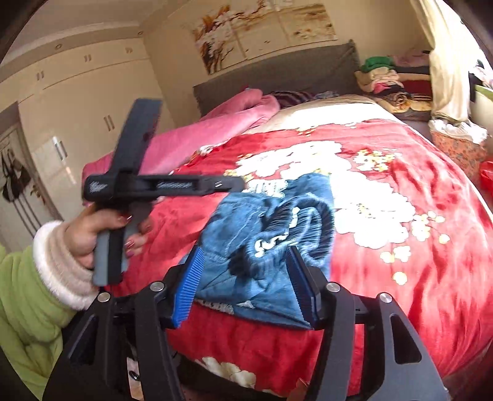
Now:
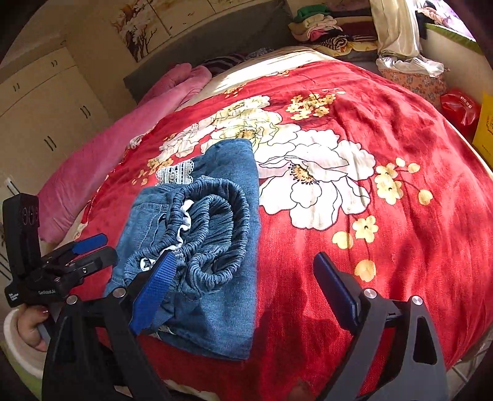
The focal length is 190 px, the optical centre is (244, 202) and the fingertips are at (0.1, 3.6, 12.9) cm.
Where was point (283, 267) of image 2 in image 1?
[348, 268]
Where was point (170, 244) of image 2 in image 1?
[280, 234]
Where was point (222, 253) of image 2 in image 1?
[312, 250]
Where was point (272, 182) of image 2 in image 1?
[342, 212]
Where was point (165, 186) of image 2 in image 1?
[258, 194]
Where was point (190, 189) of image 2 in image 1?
[301, 200]
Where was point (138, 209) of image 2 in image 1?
[232, 206]
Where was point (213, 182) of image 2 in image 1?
[316, 199]
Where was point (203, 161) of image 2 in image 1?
[295, 184]
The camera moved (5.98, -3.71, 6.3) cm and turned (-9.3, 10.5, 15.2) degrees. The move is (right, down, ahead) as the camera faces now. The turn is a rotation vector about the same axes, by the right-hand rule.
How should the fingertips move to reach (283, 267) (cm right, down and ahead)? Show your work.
Same point in image 1: (348, 268)
Lens distortion: significant, but it mostly cancels in the depth
Without the rotation = (348, 268) rotated by (9.3, -10.5, -15.2) degrees = (312, 210)
Disparity in y = 210 − 267 = -57 px
Pixels from centre = 210 − 202 = 8 px
Depth = (focal length × move down − pixels from centre × move ahead) / disparity = (190 × (-3.71) − 8 × 6.3) / (-57) = (-704.9 − 50.4) / (-57) = -755.3 / (-57) = 13.3 cm
Right of the camera ≈ 2.9 cm
Down from the camera ≈ 4.8 cm
Offset = (right, down, depth) − fingertips = (2.9, 4.8, 13.3) − (0.1, 3.6, 12.9) = (2.8, 1.2, 0.4) cm
Is that point where the fingertips would close? maybe
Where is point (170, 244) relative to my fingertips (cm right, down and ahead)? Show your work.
Same point in image 1: (280, 234)
Lens distortion: too large to triangulate
Depth ≈ 14.2 cm
Right of the camera ≈ -6.0 cm
Down from the camera ≈ 3.4 cm
Offset = (right, down, depth) − fingertips = (-6.0, 3.4, 14.2) − (0.1, 3.6, 12.9) = (-6.1, -0.2, 1.3) cm
Is that point where the fingertips would close? no
